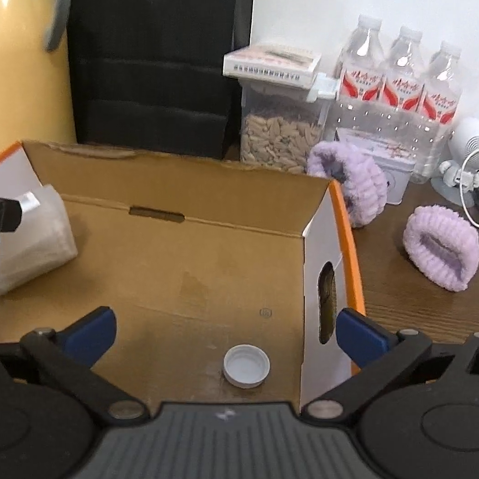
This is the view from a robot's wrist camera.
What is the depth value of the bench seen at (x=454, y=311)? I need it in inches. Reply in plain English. The estimated depth of the bench from the camera is 10.5 inches.
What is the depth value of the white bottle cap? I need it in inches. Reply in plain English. The estimated depth of the white bottle cap from the camera is 8.4 inches.
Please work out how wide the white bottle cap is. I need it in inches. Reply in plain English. The true width of the white bottle cap is 1.2 inches.
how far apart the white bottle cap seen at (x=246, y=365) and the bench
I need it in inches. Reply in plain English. Measured in 3D, the distance from the white bottle cap to the bench is 8.4 inches.
